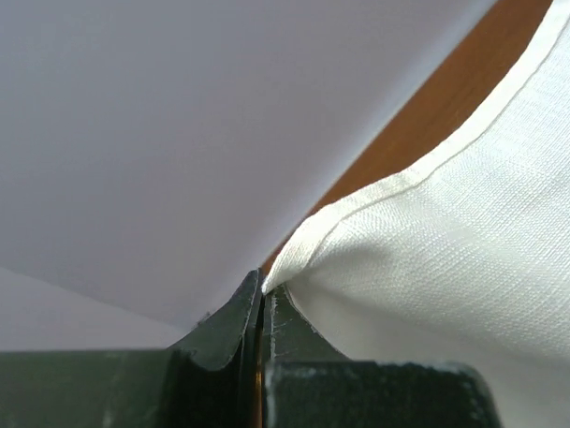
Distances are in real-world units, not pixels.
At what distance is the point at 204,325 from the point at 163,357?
0.058 meters

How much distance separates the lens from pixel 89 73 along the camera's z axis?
1.660ft

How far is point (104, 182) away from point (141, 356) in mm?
624

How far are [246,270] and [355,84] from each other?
18.03 inches

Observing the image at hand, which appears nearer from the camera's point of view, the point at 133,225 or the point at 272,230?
the point at 133,225

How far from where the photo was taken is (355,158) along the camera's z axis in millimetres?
774

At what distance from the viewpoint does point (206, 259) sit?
0.764 metres

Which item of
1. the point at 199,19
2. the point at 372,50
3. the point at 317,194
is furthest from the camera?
the point at 317,194

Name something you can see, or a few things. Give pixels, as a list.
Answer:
- napkin (449, 255)

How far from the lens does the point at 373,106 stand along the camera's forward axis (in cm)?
77.0

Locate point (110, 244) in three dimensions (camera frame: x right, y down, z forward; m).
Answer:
(-0.310, 0.055, 0.647)

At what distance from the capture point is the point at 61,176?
0.553 meters

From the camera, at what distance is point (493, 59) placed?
2.211 ft

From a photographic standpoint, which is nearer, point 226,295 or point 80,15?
point 80,15

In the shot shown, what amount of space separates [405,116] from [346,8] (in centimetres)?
23.5

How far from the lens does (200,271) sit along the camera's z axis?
771mm

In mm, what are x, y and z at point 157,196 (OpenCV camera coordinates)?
(-224, -31, 642)

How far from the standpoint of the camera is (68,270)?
63.3cm
